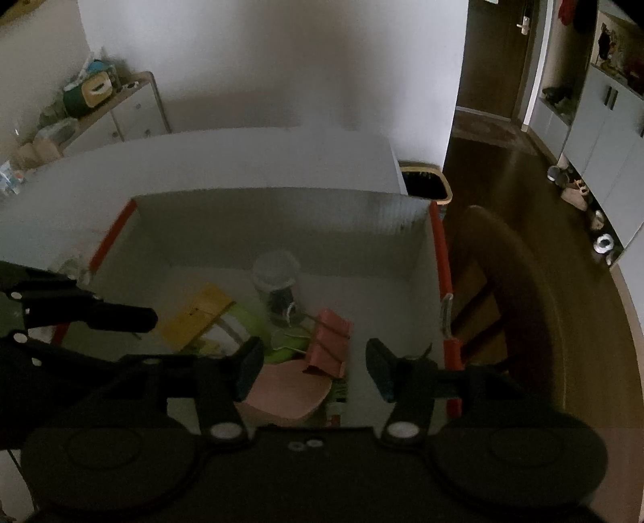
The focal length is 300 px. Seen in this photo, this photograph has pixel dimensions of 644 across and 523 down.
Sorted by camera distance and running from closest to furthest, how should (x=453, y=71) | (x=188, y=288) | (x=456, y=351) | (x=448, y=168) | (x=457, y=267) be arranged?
(x=456, y=351) → (x=188, y=288) → (x=457, y=267) → (x=453, y=71) → (x=448, y=168)

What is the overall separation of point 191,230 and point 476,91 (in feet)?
9.257

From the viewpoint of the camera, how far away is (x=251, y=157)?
0.463m

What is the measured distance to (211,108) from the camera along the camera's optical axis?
3.675 feet

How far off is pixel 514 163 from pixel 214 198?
7.554 ft

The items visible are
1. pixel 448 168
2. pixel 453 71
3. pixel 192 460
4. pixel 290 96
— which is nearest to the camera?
pixel 192 460

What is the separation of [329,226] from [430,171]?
43.35 inches

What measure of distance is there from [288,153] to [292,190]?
0.878ft

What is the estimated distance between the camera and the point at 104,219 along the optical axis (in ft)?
1.337

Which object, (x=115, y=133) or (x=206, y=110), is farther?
(x=206, y=110)

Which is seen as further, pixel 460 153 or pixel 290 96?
pixel 460 153

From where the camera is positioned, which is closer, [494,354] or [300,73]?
[494,354]

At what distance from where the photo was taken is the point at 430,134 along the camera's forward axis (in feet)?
3.572

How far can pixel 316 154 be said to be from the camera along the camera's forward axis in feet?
1.484

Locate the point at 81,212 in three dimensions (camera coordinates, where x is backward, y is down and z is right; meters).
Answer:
(-0.433, -0.118, -0.442)

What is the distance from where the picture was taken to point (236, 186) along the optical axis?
0.417m

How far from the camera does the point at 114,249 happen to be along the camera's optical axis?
22.6 cm

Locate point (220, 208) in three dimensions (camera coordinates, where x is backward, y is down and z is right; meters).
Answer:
(-0.252, -0.058, -0.083)

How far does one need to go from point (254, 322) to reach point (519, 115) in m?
3.048

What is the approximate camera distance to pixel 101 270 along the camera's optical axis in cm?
21.0

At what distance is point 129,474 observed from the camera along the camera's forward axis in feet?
0.121

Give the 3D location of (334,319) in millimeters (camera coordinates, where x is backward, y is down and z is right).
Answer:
(-235, 35, 16)

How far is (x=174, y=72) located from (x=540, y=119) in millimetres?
2714
